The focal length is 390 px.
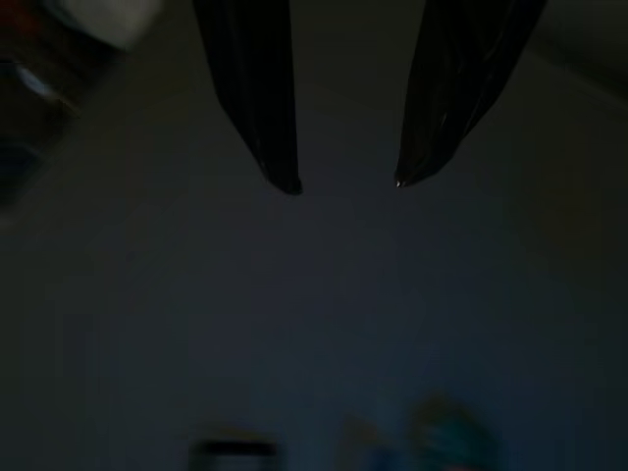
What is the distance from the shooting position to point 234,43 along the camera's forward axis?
67 mm

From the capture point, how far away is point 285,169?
0.313 ft
